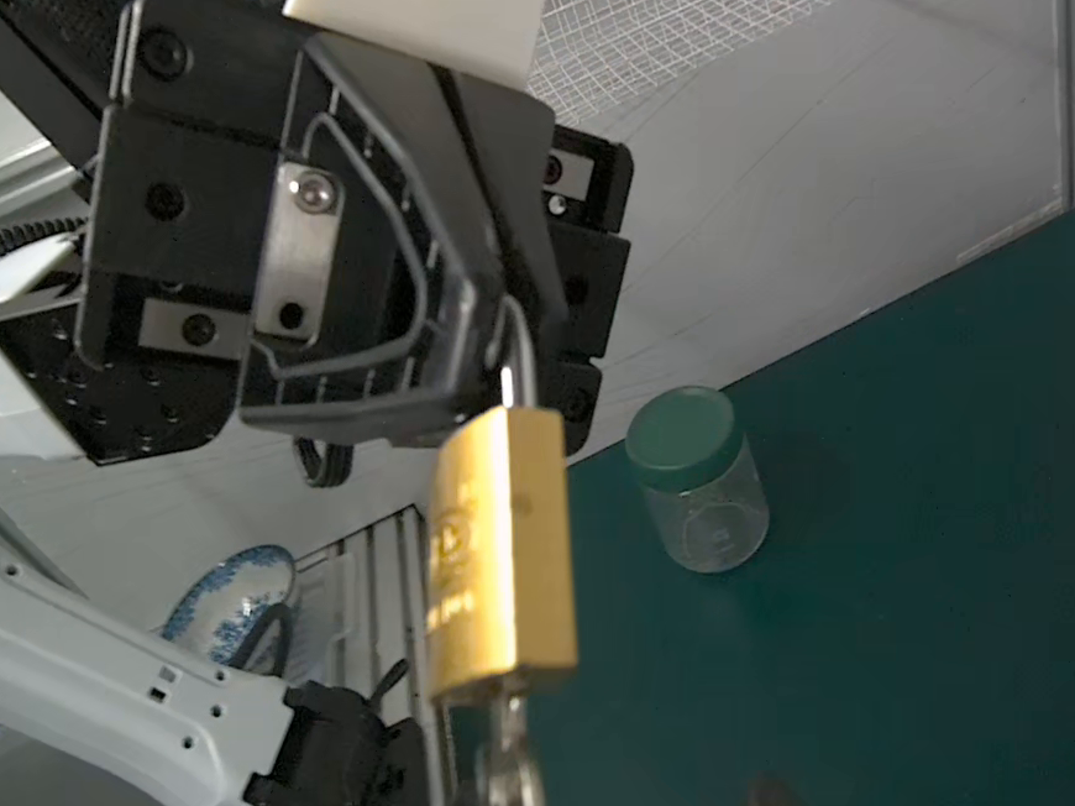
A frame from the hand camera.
> Longest visible extent of the brass padlock at (x=501, y=551), in centimeters?
~2.5 cm
> Which is nearer in depth, the green-lidded jar at (x=701, y=481) or the brass padlock at (x=501, y=551)?
the brass padlock
> Please report the distance between the lens and the key at (x=515, y=796). Use centimeters.
~8.2 cm
